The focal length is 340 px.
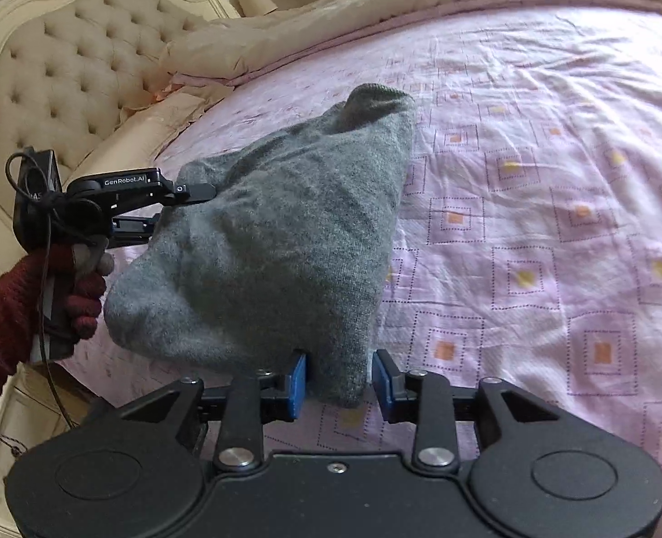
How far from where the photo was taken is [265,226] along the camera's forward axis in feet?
0.620

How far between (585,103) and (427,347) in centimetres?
23.7

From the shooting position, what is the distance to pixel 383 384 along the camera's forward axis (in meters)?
0.103

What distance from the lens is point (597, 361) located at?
0.105m

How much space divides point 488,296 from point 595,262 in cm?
5.9

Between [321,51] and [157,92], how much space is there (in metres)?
0.698

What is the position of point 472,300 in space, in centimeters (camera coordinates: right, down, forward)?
(6.9, 1.5, 15.6)

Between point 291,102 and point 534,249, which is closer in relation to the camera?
point 534,249

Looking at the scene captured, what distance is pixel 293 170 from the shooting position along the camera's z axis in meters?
0.212

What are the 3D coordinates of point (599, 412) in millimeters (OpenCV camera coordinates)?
(106, 56, 93)

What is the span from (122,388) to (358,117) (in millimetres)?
300

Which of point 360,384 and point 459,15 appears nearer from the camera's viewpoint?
point 360,384

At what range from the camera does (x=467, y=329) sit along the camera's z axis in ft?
0.491

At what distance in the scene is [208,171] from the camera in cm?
29.3

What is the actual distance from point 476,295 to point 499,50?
1.205 ft

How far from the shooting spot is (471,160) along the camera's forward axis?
0.688ft

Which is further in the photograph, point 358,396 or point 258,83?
point 258,83

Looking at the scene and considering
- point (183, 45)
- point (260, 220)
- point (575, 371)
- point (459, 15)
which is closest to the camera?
point (575, 371)

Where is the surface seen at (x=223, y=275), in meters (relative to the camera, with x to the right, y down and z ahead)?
(-0.062, 0.003, 0.189)

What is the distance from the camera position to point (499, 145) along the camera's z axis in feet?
0.679

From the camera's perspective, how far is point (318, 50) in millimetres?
739

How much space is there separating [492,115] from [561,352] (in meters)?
0.201

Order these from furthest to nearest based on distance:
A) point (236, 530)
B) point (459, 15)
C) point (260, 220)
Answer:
1. point (459, 15)
2. point (260, 220)
3. point (236, 530)
